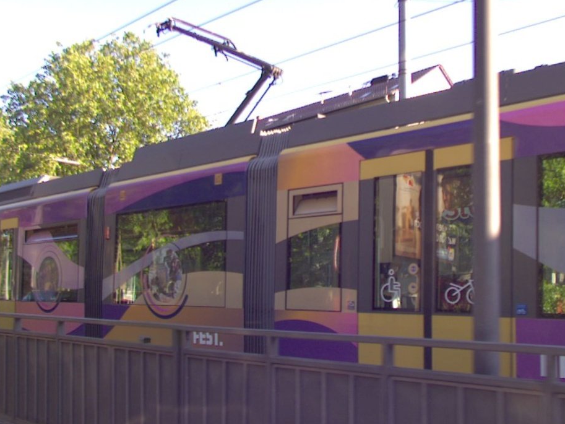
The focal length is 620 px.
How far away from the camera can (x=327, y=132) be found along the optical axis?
660 cm

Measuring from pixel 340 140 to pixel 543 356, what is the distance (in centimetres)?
280

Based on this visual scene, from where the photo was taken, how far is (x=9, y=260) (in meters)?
10.9

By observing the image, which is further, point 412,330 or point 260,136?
point 260,136

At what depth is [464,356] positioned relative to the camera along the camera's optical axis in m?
5.07

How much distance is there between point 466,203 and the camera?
503 centimetres

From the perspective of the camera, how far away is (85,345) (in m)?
9.13

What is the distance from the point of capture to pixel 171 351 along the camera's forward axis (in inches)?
304

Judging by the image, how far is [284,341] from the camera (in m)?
6.53

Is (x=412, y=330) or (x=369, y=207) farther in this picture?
(x=369, y=207)

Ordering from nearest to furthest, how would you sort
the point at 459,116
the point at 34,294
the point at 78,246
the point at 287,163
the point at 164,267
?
1. the point at 459,116
2. the point at 287,163
3. the point at 164,267
4. the point at 78,246
5. the point at 34,294

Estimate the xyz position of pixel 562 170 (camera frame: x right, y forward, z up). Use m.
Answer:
(2.12, 4.67, 0.30)

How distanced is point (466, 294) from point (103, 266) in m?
5.60

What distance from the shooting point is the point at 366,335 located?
19.0ft

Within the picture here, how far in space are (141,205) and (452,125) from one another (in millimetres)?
4558

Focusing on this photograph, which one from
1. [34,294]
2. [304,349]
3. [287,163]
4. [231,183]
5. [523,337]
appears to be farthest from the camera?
[34,294]

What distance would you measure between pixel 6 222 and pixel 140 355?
4608mm

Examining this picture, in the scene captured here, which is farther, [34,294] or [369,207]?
[34,294]

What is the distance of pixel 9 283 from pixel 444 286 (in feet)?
27.4

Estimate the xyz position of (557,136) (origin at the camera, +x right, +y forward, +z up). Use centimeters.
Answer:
(214, 482, 56)

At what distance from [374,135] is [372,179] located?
1.41ft

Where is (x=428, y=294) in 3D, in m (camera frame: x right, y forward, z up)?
(1.28, 5.33, -0.70)

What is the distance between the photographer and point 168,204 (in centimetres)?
805
